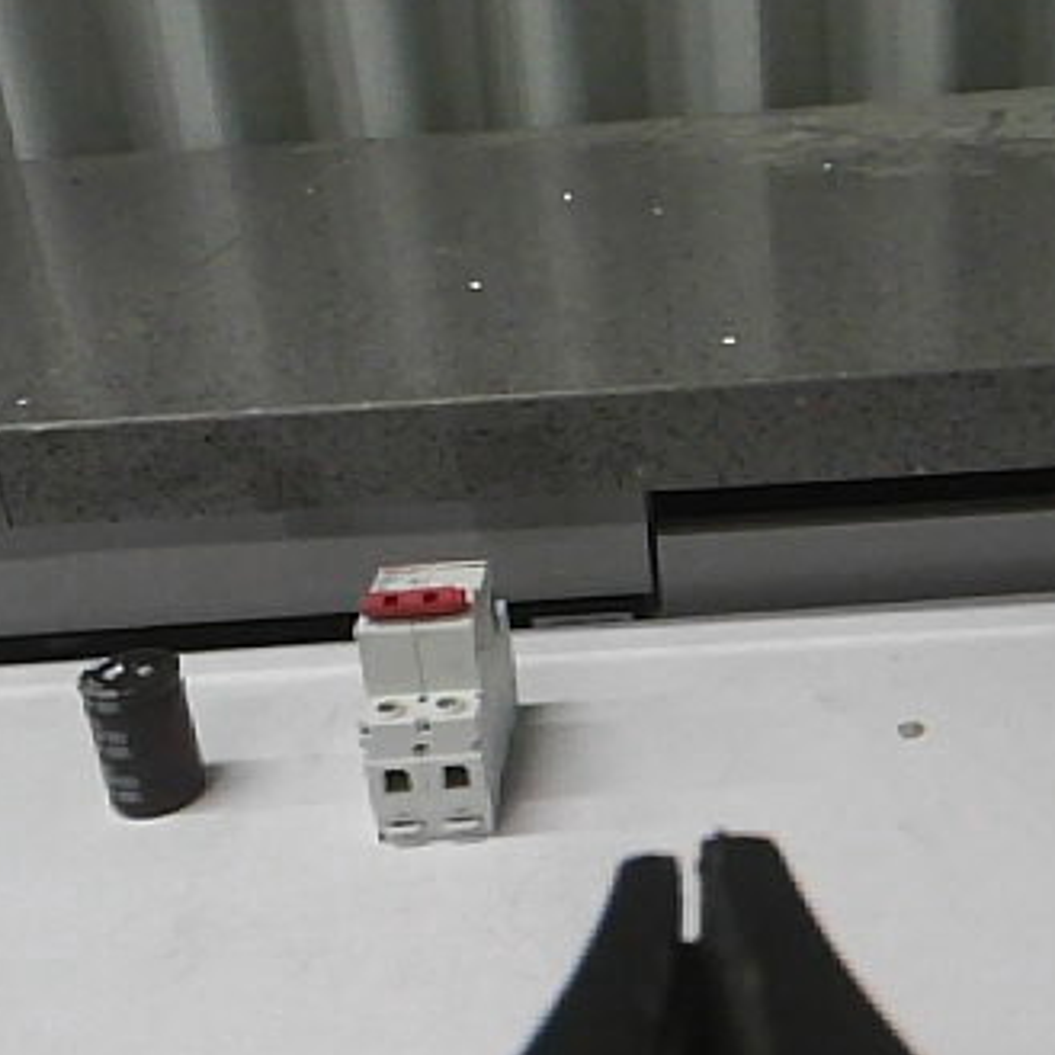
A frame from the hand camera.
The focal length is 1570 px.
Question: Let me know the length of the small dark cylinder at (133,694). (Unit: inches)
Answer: 2.0 inches

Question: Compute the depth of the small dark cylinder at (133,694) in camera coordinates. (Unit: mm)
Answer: 481 millimetres

